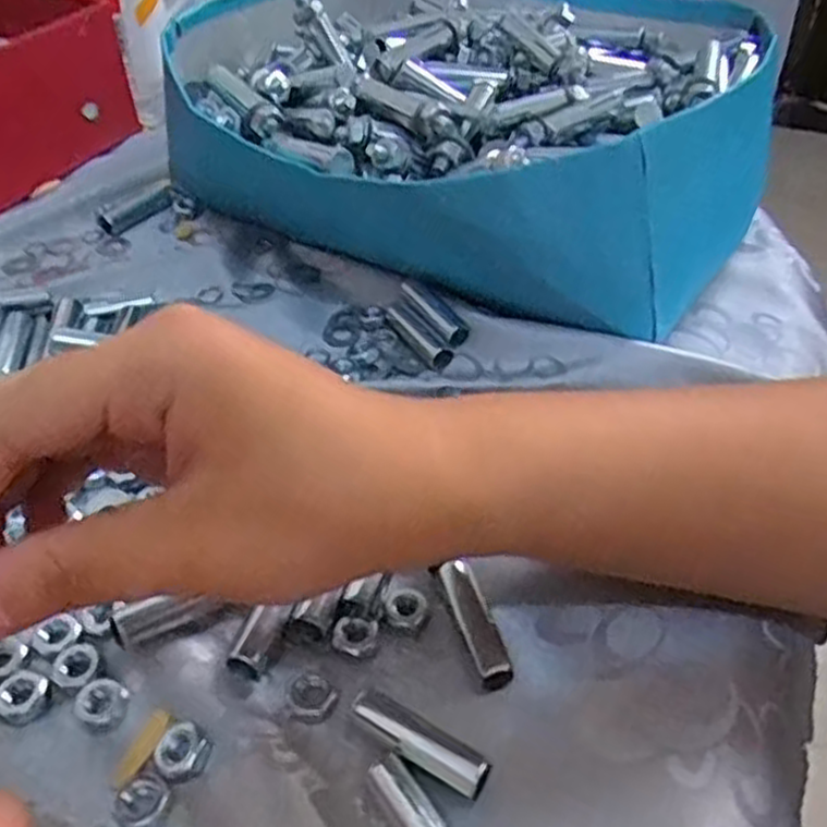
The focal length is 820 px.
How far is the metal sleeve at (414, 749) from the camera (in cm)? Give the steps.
Edge pixels: (354, 701), (484, 782)
Real span ≈ 4.1 cm
Apparent span = √((484 - 354)² + (782 - 701)²) = 153 px
Depth = focal length · real span / apparent span = 820 · 4.1 / 153 = 22.0 cm
